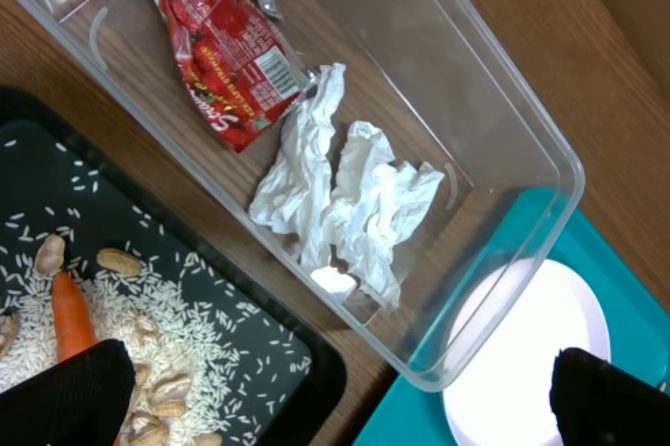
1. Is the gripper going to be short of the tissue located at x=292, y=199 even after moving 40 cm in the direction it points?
No.
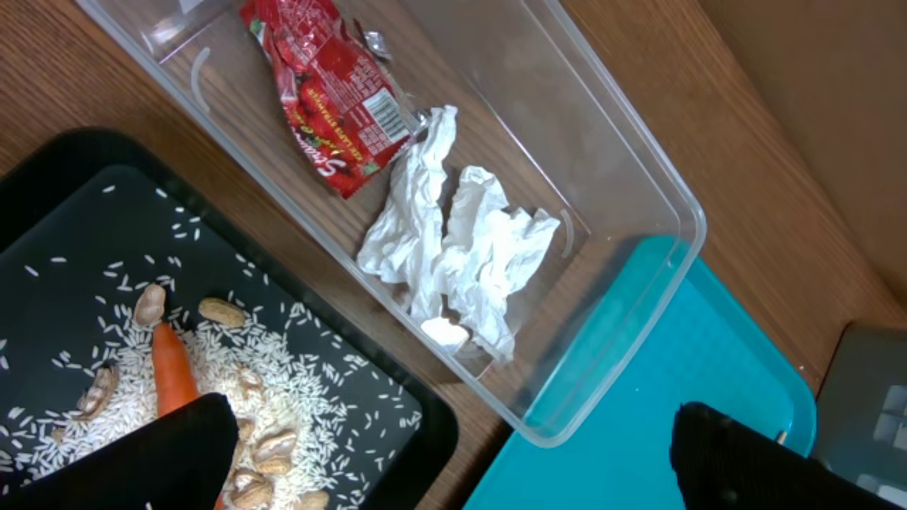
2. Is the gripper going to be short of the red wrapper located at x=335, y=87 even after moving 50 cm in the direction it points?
No.
